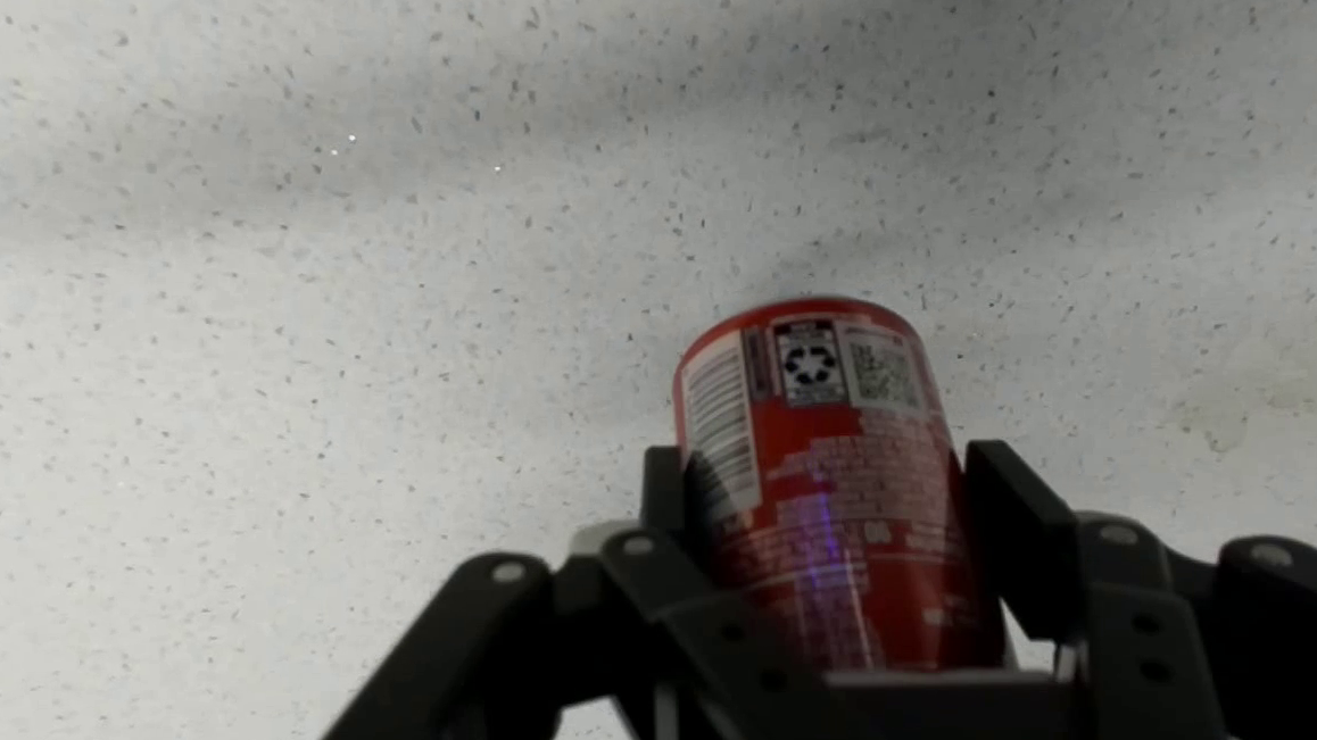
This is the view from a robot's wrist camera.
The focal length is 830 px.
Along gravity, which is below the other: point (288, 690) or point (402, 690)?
point (288, 690)
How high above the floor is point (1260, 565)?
17.0 cm
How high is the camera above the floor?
24.8 cm
